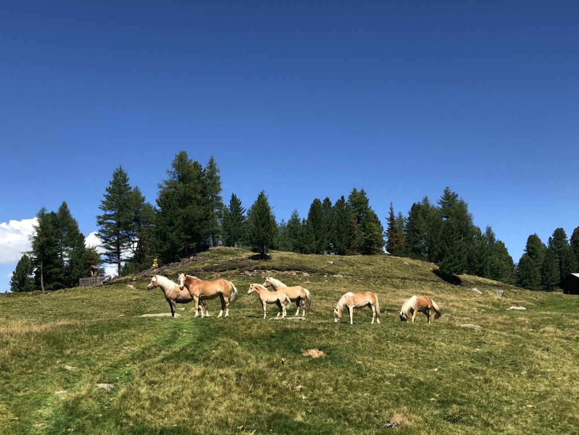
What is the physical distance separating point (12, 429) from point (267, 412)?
6651mm

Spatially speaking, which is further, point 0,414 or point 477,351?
point 477,351

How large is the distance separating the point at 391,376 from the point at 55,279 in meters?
83.2

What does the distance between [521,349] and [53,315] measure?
34.0 m

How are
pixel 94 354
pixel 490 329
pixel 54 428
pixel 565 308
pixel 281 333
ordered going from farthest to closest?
pixel 565 308, pixel 490 329, pixel 281 333, pixel 94 354, pixel 54 428

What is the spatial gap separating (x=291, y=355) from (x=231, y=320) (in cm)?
615

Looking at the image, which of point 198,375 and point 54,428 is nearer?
point 54,428

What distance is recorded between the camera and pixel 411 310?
2678cm

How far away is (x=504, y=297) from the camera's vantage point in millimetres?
62072

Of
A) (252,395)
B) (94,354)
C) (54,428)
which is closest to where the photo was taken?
(54,428)

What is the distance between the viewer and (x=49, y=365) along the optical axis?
13106 millimetres

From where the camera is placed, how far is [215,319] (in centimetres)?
2165

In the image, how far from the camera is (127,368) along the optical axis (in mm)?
13584

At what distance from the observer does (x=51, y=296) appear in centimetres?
4803

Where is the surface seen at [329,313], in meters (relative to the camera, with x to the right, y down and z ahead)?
(3.20, 7.63, 28.76)

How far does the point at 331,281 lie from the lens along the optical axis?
178 ft

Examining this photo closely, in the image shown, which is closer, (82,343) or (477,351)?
(82,343)

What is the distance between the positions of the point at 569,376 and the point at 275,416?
14.0 metres

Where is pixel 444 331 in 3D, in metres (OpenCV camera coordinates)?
(9.70, 7.16, 22.72)

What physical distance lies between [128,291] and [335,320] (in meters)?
33.8

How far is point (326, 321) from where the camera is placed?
23.8 meters

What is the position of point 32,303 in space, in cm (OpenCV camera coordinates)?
(-2952, 986, 4166)

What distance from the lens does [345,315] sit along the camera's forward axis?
1143 inches
